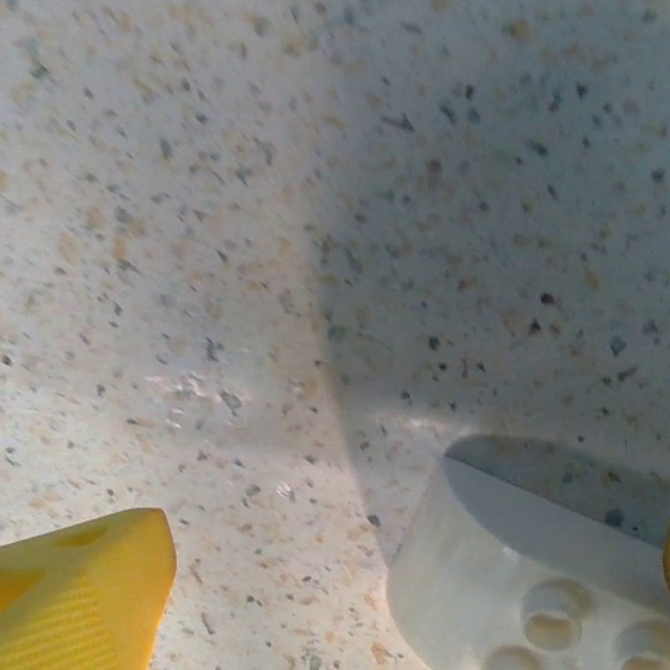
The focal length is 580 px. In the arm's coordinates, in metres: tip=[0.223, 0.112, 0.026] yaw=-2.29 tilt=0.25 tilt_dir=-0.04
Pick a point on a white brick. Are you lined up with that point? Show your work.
White brick: pixel (524, 604)
Where the gripper would land: (427, 499)
Offset right in the image ≈ 0.018 m
Offset up in the image ≈ -0.011 m
Image right, in the arm's axes = (cos(yaw), sin(yaw)) = (cos(-2.29), sin(-2.29)) = (-0.659, -0.752)
Image up, in the arm's axes = (-sin(yaw), cos(yaw)) = (0.752, -0.659)
Move = offset right × image right + offset up × image up = 0.018 × (-0.659, -0.752) + (-0.011) × (0.752, -0.659) = (-0.020, -0.006) m
New position = tip + move = (0.223, 0.112) + (-0.020, -0.006) = (0.203, 0.106) m
Length of the move = √((-0.020)² + (-0.006)²) = 0.021 m
Lined up (within 0.02 m)? 0.021 ≥ 0.02, so no
